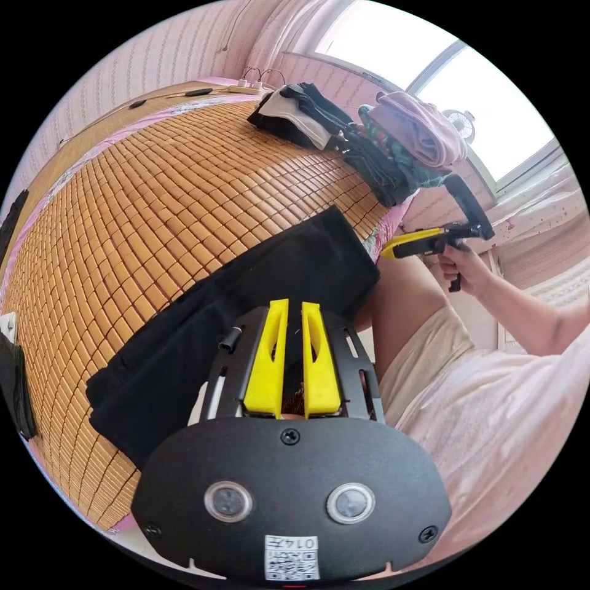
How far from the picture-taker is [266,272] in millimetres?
278

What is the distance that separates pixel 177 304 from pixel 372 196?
0.61 m

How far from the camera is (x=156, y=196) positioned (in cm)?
26.2

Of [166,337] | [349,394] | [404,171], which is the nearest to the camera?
[349,394]

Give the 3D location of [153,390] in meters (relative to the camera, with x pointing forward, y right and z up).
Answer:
(0.181, -0.212, -0.133)

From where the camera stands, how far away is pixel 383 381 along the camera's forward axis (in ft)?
1.00

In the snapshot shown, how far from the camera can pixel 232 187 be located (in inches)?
12.56

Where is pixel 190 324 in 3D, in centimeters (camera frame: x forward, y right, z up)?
(22.3, -15.5, -3.4)

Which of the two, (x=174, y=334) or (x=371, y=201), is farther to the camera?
(x=371, y=201)

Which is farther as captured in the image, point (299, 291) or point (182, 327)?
point (299, 291)

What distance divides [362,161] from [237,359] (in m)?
0.67

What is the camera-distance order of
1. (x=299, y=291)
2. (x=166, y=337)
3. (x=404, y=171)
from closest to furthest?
(x=166, y=337) → (x=299, y=291) → (x=404, y=171)

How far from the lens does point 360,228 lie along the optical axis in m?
0.41

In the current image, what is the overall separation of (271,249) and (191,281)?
146 mm

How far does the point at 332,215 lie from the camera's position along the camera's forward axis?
348mm

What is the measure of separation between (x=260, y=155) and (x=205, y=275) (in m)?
0.39

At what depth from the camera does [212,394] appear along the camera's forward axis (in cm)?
6.1

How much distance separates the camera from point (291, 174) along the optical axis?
388 millimetres

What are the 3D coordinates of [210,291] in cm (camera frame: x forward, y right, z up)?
(24.4, -13.1, 1.5)

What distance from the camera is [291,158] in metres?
0.41

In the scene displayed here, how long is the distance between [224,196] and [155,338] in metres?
0.30

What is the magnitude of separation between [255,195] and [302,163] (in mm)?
222

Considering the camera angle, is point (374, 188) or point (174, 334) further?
point (374, 188)
